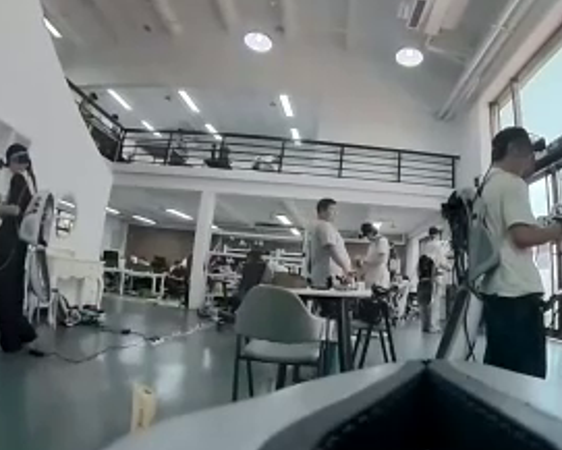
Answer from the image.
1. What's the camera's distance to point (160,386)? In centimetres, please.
230.3 cm
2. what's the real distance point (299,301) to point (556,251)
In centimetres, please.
357.4 cm
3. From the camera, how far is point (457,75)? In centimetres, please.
602.2 cm
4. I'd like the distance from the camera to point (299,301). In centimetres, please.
157.5 cm
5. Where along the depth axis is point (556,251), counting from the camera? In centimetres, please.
289.4 cm
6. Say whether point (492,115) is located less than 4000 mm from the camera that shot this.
No
